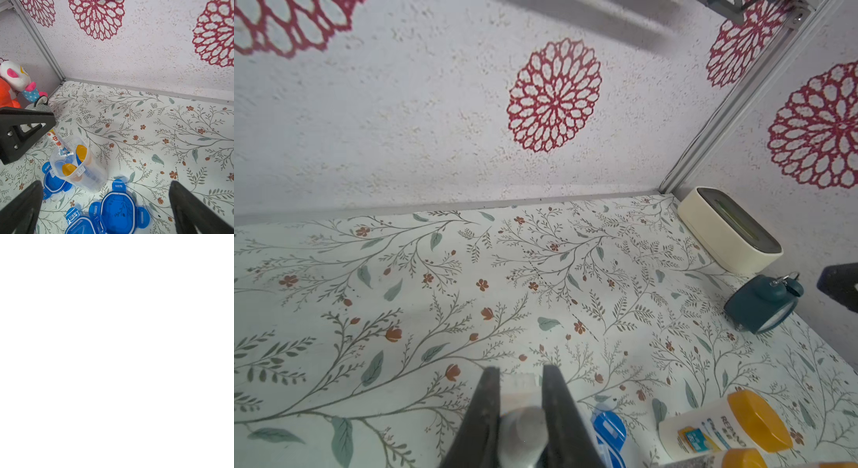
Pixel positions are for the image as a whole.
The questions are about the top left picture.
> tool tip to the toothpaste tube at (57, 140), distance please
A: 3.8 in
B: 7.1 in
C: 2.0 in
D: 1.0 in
B: 7.1 in
